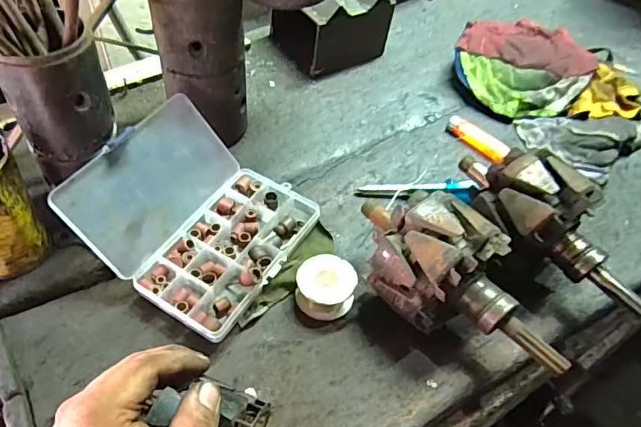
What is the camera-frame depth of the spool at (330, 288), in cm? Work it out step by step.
Edges: (326, 253), (326, 322)
Real size across the view: about 6.3 cm
Apparent size = 322 - 253 = 69 px
Focal length: about 480 px
Distance = focal length * real size / apparent size = 480 * 6.3 / 69 = 43.8 cm
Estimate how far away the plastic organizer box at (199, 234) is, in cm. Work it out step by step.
Edges: (98, 153), (263, 289)
Real size across the view: about 19.8 cm
Apparent size = sqrt((263 - 98)^2 + (289 - 153)^2) = 214 px
Distance = focal length * real size / apparent size = 480 * 19.8 / 214 = 44.4 cm
